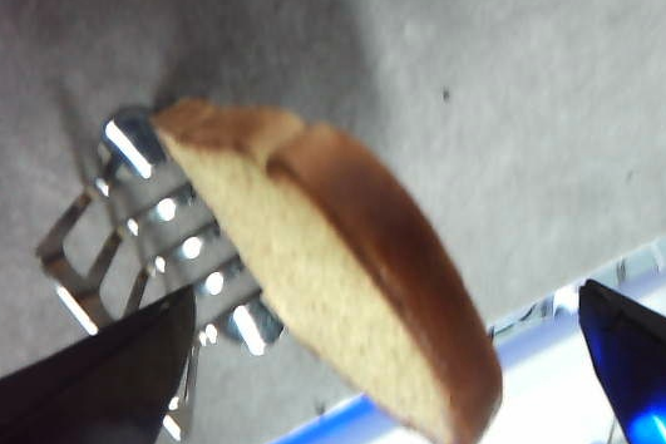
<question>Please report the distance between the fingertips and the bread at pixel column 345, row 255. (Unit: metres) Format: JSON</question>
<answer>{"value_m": 0.016}</answer>
